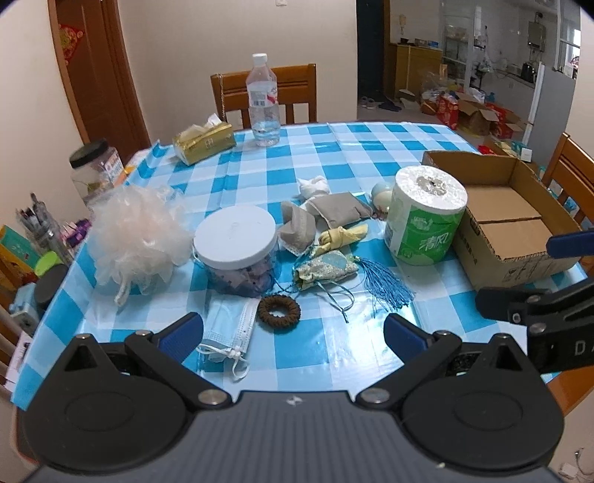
Q: Need to know the nearer one: point (119, 93) or point (210, 211).
A: I'd say point (210, 211).
Q: At what distance from the camera does the jar seen at (235, 253) appear (millimeters)?
A: I'd say 279 mm.
Q: From the camera's point of view, is point (419, 87) or point (119, 261) farther away?
A: Point (419, 87) is the farther one.
Q: how far away is point (328, 181) from the camera in this shot
In millimeters, please.
A: Roughly 485 mm.
Q: Less than 200 mm between the lens and point (339, 340)?
A: No
Q: How far off is point (366, 25) from whoever took this picture (millimeters)?
A: The depth is 2734 mm.
